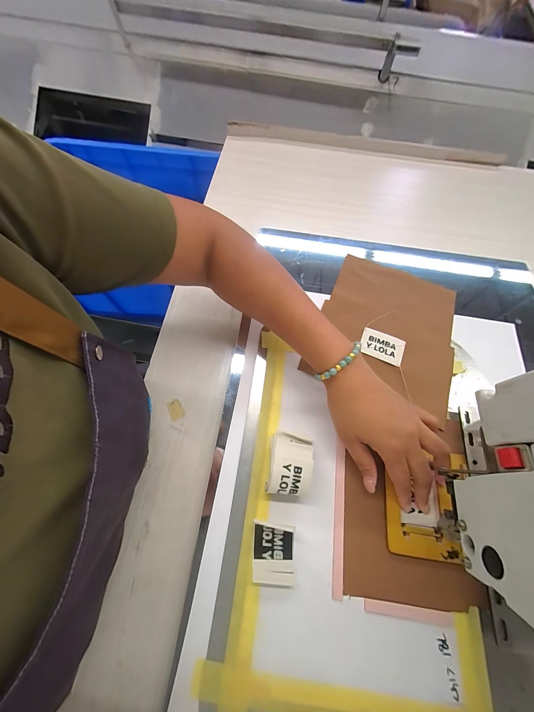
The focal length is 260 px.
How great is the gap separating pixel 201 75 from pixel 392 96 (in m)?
0.578

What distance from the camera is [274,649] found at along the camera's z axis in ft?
0.764

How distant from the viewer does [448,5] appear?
128.5cm

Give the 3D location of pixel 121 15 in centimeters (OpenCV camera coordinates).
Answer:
(-42.6, -99.8, 75.4)

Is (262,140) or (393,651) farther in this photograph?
(262,140)

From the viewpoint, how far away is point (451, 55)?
77.0 cm

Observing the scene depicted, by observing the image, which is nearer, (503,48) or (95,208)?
(95,208)

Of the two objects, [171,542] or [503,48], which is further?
[503,48]

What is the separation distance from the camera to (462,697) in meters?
0.225

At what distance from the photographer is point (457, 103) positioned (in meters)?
0.762

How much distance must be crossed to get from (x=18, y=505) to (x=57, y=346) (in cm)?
10.2

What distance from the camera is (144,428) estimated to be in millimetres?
243

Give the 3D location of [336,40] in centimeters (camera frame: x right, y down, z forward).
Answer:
(19.6, -89.4, 72.9)

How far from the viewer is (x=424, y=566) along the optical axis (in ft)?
0.854

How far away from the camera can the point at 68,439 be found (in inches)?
7.28

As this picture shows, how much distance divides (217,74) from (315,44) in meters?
0.291

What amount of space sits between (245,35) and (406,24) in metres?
0.758

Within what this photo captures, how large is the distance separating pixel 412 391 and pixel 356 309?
135 millimetres

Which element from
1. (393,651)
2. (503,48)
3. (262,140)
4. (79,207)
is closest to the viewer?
(79,207)

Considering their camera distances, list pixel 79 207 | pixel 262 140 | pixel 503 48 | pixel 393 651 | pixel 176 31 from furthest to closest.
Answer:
1. pixel 503 48
2. pixel 176 31
3. pixel 262 140
4. pixel 393 651
5. pixel 79 207

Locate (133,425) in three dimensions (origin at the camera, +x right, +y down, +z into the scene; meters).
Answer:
(-0.116, 0.060, 0.223)

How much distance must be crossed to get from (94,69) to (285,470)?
4.296 feet

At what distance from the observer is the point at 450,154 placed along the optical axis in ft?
1.819
